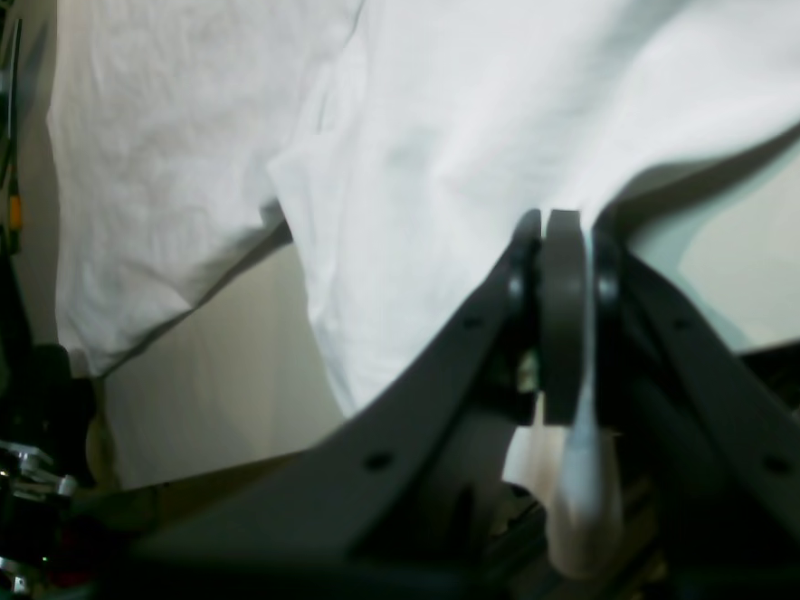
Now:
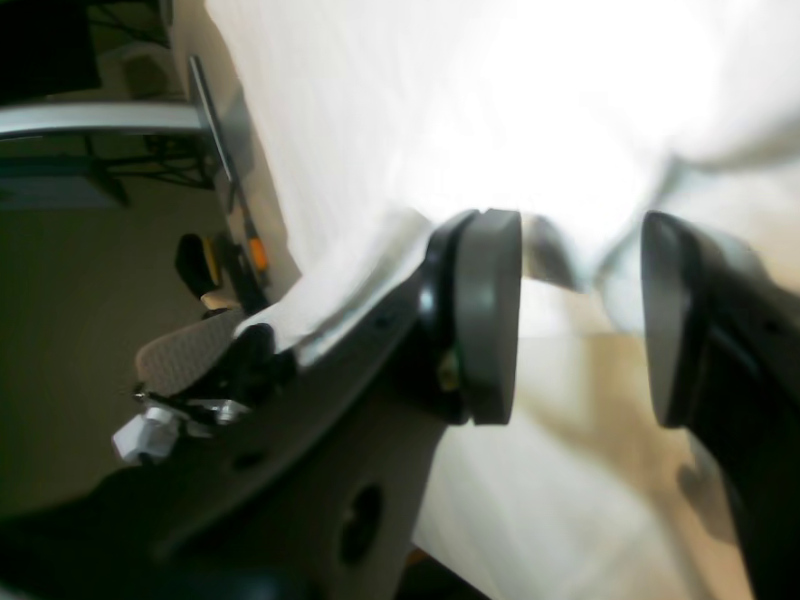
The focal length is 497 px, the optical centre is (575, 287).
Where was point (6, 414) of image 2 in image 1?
out of view
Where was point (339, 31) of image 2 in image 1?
out of view
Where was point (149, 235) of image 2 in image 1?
out of view
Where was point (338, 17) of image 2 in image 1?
out of view
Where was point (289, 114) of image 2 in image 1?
out of view
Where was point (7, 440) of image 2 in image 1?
out of view
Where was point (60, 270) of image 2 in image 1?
out of view
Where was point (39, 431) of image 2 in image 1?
out of view
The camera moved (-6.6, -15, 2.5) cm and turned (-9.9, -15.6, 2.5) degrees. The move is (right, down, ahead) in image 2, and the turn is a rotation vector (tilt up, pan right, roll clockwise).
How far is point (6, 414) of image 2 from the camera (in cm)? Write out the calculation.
Match in image 1: out of view, so can't triangulate
Depth by eye ≈ 303.1 cm
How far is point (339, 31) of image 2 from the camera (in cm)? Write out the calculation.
Match in image 1: out of view, so can't triangulate
Depth by eye ≈ 26.9 cm
